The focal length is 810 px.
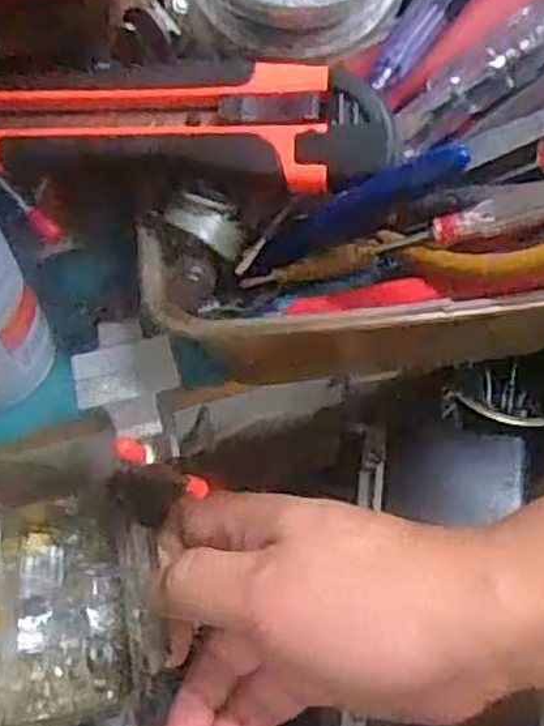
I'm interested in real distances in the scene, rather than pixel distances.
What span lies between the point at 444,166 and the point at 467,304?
0.046 meters

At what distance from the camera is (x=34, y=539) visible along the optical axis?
33.6cm

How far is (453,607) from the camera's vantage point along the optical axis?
0.811 ft

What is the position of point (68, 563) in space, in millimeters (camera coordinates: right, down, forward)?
(-81, 79, 322)

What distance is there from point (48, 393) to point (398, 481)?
166mm

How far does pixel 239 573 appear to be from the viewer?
269mm

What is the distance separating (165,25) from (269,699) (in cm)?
24.6

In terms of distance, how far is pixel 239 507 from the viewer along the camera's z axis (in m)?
0.305

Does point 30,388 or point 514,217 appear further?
point 30,388

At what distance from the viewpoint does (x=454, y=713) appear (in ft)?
0.886

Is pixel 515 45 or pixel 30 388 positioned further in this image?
pixel 30 388

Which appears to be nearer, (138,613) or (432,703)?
(432,703)

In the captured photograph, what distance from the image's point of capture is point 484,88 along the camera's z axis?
26.1cm

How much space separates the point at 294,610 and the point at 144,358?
0.097 meters

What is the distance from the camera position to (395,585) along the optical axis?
9.91 inches

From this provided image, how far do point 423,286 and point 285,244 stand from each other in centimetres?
4.8

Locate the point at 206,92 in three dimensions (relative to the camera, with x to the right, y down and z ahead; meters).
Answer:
(-0.020, -0.084, 0.254)

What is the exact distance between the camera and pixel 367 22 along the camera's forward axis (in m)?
0.275

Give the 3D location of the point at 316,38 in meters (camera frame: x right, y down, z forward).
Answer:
(0.015, -0.112, 0.283)

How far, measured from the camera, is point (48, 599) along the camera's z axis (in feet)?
1.028

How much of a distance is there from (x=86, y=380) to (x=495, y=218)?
0.466 ft
